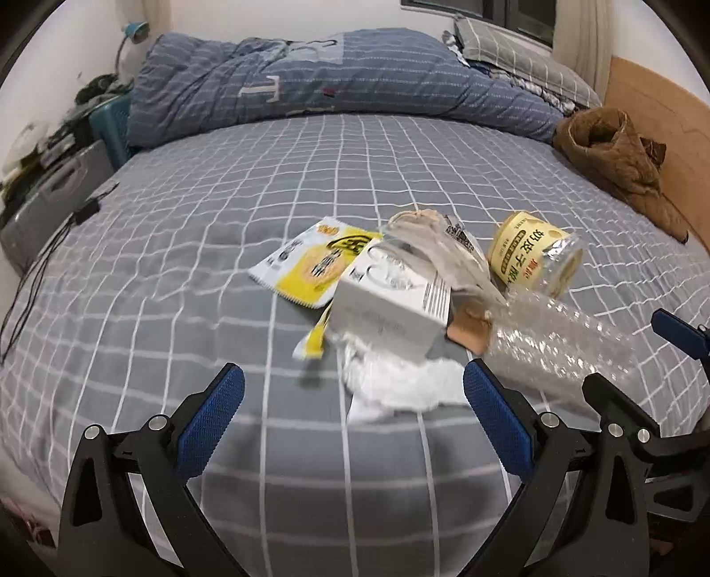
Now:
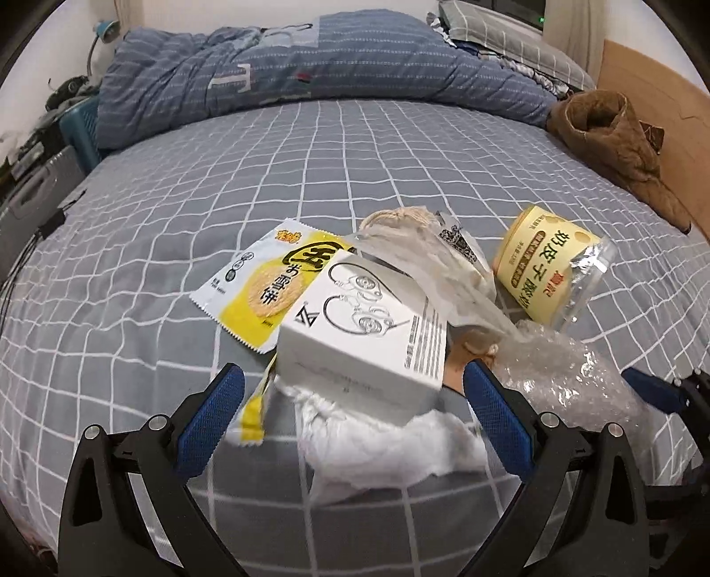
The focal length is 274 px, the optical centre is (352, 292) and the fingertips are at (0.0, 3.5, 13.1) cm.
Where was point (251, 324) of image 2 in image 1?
[305, 289]
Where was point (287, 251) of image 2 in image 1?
[329, 241]
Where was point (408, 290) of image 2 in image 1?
[423, 266]
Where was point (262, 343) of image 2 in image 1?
[315, 302]
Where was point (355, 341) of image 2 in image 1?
[389, 292]
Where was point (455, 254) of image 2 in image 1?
[458, 245]
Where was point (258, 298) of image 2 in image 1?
[309, 272]
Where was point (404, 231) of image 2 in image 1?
[420, 225]
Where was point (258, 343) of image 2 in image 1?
[312, 302]
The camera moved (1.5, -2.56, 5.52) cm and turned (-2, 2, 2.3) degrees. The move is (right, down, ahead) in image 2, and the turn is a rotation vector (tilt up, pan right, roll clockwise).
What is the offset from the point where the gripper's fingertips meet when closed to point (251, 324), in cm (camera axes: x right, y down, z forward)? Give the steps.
Same point in image 1: (305, 289)
Lens distortion: too large to triangulate
Estimated depth ≈ 15.0 cm
Right of the camera ≈ -5.8 cm
Down from the camera ≈ 1.9 cm
Offset = (right, down, depth) - fingertips = (-5.8, 1.9, 15.0) - (0.0, 3.5, 13.1) = (-5.8, -1.6, 1.9) cm
Between the fingers? no
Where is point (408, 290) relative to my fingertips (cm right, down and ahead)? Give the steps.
Same point in image 1: (423, 266)
Lens distortion: small
Without the rotation = (423, 266) rotated by (2, -2, -2.3) degrees = (412, 254)
Shift in y = 254 - 290 = -36 px
Pixels from centre = 254 - 292 = -38 px
Depth = (focal length · move down - pixels from centre · move ahead) / shift = (274 · (-2.56) - (-38) · 5.52) / (-36) = (-701.44 - (-209.76)) / (-36) = -491.68 / (-36) = 13.7 cm
Right of the camera = (x - centre x) · depth / focal length = (408 - 352) · 13.7 / 274 = 2.8 cm
Down from the camera = (y - centre y) · depth / focal length = (290 - 292) · 13.7 / 274 = -0.1 cm
Offset = (right, down, depth) - fingertips = (2.8, -0.1, 13.7) - (0.0, 3.5, 13.1) = (2.8, -3.6, 0.6) cm
Between the fingers? no
